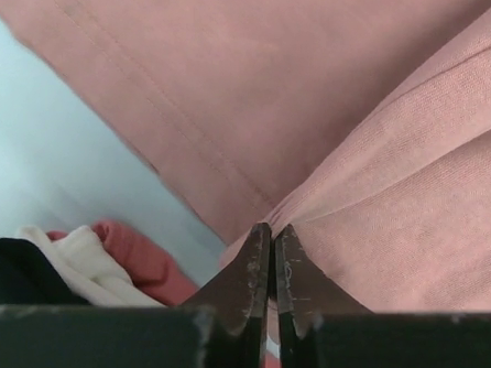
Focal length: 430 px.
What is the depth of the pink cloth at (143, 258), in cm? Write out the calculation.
Real span ~ 1.6 cm
Edge pixels: (127, 272), (158, 247)
Span in the image = sqrt((158 - 127)**2 + (272 - 247)**2) = 40 px
Depth = focal length * real span / span in the image = 430 * 1.6 / 40 = 17.2 cm
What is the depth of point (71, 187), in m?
0.19
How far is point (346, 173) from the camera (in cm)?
13.7
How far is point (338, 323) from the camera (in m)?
0.03
